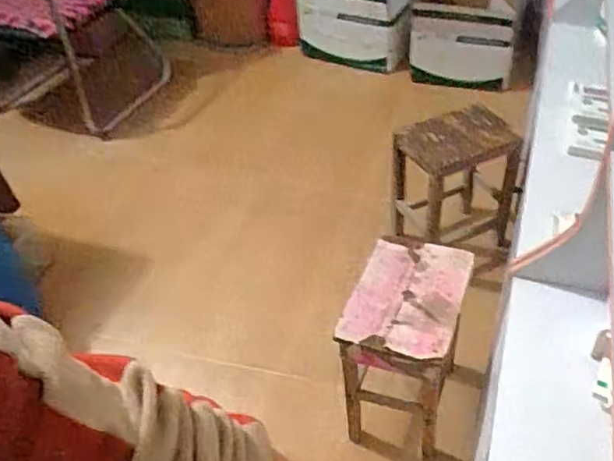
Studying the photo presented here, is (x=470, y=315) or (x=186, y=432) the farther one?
(x=470, y=315)

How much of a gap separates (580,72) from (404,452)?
1079mm

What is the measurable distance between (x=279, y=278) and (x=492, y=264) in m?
0.78

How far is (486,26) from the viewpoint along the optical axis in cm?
221.2

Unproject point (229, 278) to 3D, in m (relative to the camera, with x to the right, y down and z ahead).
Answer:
(-0.256, 0.182, 2.203)

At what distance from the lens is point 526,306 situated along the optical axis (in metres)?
1.00

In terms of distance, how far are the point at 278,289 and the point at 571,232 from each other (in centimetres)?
135.3

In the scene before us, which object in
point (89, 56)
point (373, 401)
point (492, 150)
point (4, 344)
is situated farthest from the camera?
point (89, 56)

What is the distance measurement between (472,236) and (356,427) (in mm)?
728

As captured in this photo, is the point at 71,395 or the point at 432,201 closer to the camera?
the point at 71,395

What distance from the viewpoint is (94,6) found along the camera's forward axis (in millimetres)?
1933

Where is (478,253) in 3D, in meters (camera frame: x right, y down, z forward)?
(0.535, 0.075, 1.740)

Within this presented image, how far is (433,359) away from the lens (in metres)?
1.12

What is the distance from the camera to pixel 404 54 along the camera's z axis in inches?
93.26

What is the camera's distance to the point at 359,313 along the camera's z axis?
1.24 meters

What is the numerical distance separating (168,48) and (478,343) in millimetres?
1472

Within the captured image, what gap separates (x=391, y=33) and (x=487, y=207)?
2.572ft

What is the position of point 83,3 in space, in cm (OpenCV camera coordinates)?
(-60.8, -64.0, 193.1)

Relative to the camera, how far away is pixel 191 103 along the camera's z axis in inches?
88.85

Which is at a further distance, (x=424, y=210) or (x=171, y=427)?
(x=424, y=210)

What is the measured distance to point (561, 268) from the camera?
0.95m

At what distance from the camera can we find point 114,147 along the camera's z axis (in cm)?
231.0

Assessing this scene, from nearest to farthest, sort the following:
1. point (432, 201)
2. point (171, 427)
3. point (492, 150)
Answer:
point (171, 427) → point (492, 150) → point (432, 201)
